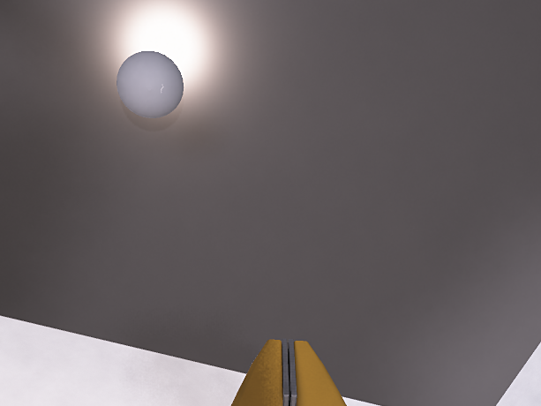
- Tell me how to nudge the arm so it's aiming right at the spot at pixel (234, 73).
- Left 3.2 cm, then up 7.8 cm
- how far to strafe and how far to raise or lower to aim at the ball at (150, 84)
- Left 7.6 cm, then up 7.8 cm
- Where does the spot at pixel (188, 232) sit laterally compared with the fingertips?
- Left 6.8 cm
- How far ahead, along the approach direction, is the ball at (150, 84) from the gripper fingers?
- 13.3 cm
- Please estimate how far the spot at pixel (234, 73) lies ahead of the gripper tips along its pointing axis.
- 18.3 cm
